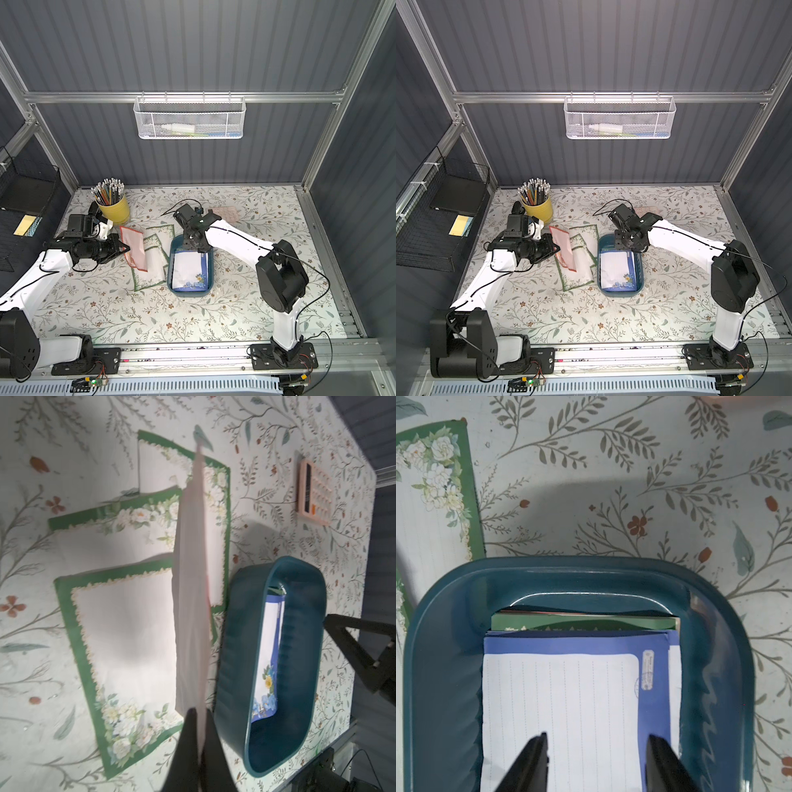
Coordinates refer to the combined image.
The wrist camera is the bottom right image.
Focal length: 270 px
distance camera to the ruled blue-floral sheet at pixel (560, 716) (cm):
17.7
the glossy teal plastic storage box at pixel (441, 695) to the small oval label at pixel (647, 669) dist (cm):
11.9
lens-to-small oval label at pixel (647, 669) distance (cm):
17.2
